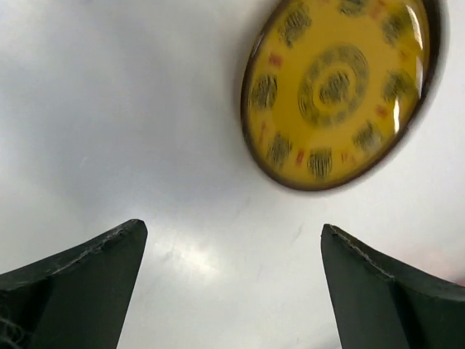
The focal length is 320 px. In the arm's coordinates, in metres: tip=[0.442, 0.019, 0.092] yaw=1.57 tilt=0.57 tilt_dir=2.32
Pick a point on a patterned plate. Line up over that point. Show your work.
Patterned plate: pixel (338, 82)
Spot straight below the gripper: (188, 171)
Gap right in the picture: about 0.102 m
Gap up in the picture: about 0.049 m
Picture right, in the arm's axes = (cos(yaw), sin(yaw)) = (cos(1.57), sin(1.57)) = (0.001, 1.000)
Picture up, in the arm's axes = (-sin(yaw), cos(yaw)) = (-1.000, 0.001)
Move = gap right * picture right + gap up * picture up = 0.102 * (0.001, 1.000) + 0.049 * (-1.000, 0.001) = (-0.049, 0.102) m
New position = tip + move = (0.442, 0.019) + (-0.049, 0.102) = (0.393, 0.121) m
Length of the move = sqrt((-0.049)^2 + 0.102^2) = 0.113 m
Lined up before the move (within 0.02 m)? 0.113 >= 0.02, so no
